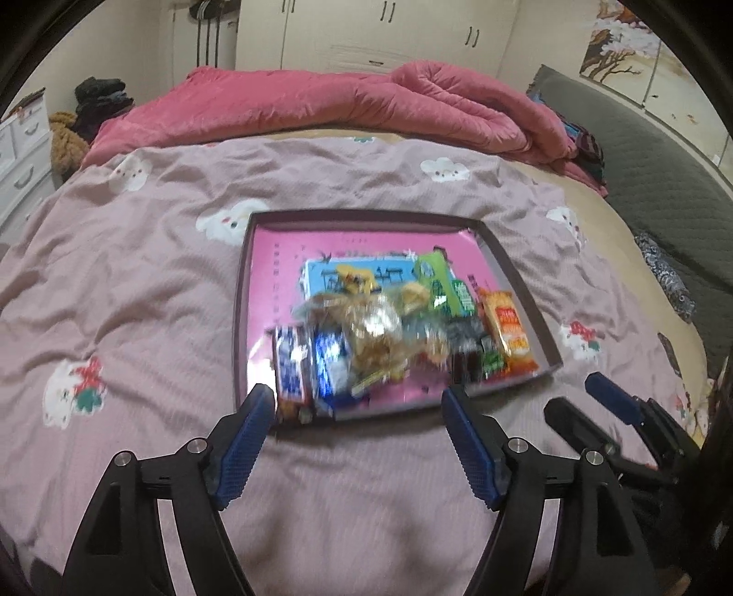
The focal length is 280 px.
[request] how far away is the orange packet @ (x=507, y=331) from the camera in this shot
(in cm) Answer in a sentence.
[reply] The camera is 25.0 centimetres from the orange packet @ (x=507, y=331).
[request] I want to know how far the rumpled pink duvet @ (x=349, y=110) is from the camera. (in cm) Answer in a sentence.
[reply] The depth is 55.7 centimetres.
[request] i need the depth for point (x=181, y=407)
(in cm) Answer in a sentence.
[reply] I'd say 16.8 centimetres.
[request] how far away is the pink-grey bedsheet @ (x=138, y=293) from the camera in this shot
(in cm) Answer in a sentence.
[reply] It's 21.2 centimetres away.
[request] Please report the distance between the lens and the green packet @ (x=442, y=279). (in cm) Answer in a sentence.
[reply] It's roughly 27.3 centimetres from the lens.
[request] Work out how far the shallow dark-rimmed tray @ (x=242, y=293) is from the camera's viewpoint. (in cm) Answer in a sentence.
[reply] It's about 23.4 centimetres away.
[request] Camera-wise, the blue bar @ (x=290, y=367) or point (x=461, y=375), which is closer? Answer in a sentence.
[reply] It's the blue bar @ (x=290, y=367).
